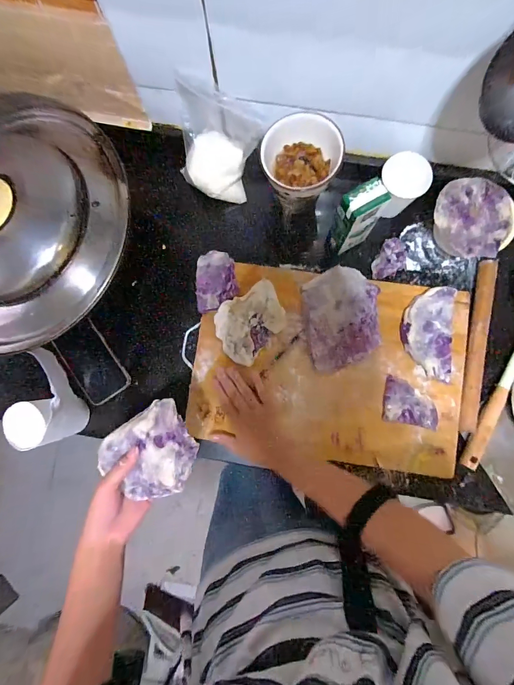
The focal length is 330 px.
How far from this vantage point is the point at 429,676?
0.225 metres

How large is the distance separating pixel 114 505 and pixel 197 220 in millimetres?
474

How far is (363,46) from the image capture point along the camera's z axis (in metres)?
0.548

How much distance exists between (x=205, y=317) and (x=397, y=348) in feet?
1.044

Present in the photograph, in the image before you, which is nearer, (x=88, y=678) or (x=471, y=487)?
(x=88, y=678)

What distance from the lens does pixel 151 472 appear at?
410mm

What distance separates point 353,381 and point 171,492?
315mm

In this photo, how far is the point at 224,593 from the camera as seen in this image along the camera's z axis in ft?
1.358

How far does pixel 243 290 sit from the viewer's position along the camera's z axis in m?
0.544

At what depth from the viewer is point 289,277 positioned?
549 millimetres

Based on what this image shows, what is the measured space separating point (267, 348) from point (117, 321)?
26.0cm

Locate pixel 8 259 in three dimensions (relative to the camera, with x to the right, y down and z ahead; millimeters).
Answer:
(-376, -126, 499)

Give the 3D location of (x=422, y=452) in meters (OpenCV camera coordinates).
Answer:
(0.264, 0.175, 0.526)

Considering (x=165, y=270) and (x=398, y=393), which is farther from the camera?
(x=165, y=270)

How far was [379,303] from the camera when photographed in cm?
54.2

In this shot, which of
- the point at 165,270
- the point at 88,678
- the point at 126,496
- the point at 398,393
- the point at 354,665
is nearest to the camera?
the point at 354,665

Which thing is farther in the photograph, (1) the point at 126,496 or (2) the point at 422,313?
(2) the point at 422,313

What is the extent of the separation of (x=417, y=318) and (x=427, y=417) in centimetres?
15.5

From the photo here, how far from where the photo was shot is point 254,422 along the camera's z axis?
52.0 cm

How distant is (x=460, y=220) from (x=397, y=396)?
0.949 ft

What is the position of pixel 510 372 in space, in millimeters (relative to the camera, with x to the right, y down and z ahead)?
(409, 49, 530)

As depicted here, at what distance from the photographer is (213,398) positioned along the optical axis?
530mm

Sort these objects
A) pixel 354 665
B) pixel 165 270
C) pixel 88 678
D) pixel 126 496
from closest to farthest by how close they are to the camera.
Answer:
pixel 354 665 → pixel 88 678 → pixel 126 496 → pixel 165 270
